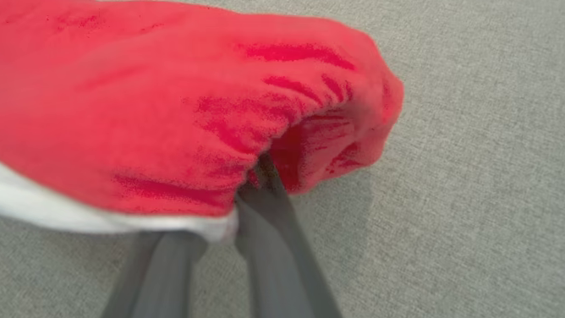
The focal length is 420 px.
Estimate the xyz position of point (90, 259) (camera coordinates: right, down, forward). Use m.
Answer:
(-0.103, 0.055, 0.220)

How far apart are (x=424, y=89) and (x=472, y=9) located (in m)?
0.098

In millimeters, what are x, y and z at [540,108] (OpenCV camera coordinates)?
(146, -30, 266)

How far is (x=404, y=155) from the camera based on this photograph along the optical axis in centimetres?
24.8

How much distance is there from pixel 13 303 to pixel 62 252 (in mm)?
35

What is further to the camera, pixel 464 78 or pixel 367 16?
pixel 367 16

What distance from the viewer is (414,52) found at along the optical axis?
293 mm

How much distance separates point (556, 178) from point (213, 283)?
181mm

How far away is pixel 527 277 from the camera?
0.702ft

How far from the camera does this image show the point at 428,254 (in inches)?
8.61

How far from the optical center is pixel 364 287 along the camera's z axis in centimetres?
21.1

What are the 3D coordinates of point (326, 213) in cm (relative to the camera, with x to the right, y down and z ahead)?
(2.1, 2.8, 22.9)

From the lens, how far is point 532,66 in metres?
0.286

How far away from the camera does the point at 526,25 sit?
0.312 m

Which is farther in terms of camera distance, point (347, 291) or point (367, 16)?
point (367, 16)

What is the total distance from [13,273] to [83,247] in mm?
43

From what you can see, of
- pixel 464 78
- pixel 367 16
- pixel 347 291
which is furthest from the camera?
pixel 367 16

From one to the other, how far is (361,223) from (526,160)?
9.6 cm

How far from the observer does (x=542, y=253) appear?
0.721 ft

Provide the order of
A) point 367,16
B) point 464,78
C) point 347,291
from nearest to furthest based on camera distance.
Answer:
point 347,291, point 464,78, point 367,16

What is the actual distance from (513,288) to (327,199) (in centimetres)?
8.7

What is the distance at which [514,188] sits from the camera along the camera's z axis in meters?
0.237
